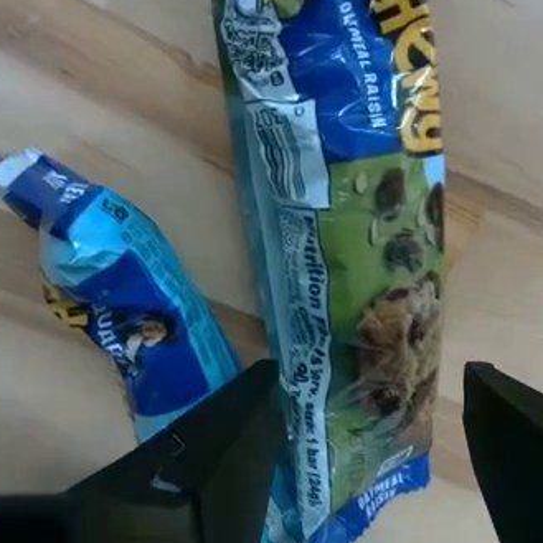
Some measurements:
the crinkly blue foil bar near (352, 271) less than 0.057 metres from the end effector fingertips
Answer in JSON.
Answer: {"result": true}
